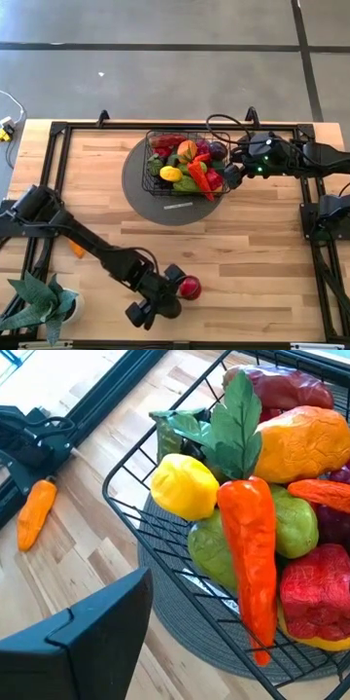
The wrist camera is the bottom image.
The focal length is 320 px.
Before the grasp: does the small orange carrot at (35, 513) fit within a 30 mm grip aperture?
No
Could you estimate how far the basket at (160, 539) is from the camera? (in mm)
420 mm, roughly.
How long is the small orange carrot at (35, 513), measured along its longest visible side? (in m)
That's around 0.127 m.
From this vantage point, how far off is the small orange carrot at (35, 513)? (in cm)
51.7 cm, roughly.
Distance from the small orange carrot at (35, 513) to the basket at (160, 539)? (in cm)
Around 24.9 cm, point to point.
